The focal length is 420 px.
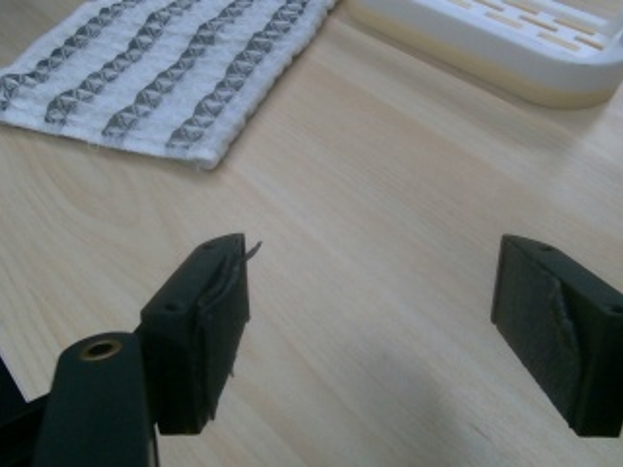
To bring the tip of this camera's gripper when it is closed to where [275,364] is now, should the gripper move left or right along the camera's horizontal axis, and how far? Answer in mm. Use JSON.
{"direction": "left", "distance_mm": 26}

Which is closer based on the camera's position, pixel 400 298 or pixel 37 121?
pixel 400 298

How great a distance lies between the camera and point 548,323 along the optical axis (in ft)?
0.259

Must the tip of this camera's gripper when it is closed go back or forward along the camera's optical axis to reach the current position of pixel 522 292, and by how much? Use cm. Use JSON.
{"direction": "back", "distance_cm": 2.3}

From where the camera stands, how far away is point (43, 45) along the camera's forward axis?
245mm

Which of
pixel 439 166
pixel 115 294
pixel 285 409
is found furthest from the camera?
pixel 439 166

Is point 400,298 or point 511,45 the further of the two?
point 511,45

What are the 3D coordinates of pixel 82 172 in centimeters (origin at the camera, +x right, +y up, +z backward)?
(-10.4, 2.8, -19.7)

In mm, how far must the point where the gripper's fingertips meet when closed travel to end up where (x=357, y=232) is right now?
56

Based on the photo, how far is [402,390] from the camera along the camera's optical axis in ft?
0.438

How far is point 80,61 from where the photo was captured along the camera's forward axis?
23.8cm

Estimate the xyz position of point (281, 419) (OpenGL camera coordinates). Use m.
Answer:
(-0.009, -0.058, -0.132)

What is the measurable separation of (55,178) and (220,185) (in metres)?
0.078

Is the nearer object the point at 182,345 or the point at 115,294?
the point at 182,345

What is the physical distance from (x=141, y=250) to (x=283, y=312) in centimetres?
6.5

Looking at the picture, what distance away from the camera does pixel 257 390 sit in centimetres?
13.7

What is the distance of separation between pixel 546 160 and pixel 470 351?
0.097 metres

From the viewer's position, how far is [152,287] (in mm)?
162

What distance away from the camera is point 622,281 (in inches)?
5.80

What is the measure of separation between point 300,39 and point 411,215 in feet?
0.420

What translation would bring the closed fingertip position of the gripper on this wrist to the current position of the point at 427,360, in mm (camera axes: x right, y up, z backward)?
(24, -34, -26)

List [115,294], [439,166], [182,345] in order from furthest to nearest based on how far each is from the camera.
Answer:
[439,166] → [115,294] → [182,345]

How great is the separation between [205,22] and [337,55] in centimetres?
8.4

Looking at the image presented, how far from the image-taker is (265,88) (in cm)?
21.5

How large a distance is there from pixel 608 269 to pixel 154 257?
0.565ft

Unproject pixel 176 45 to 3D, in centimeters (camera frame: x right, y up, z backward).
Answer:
(-7.6, 10.6, -24.1)

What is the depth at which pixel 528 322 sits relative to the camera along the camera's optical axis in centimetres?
8.6
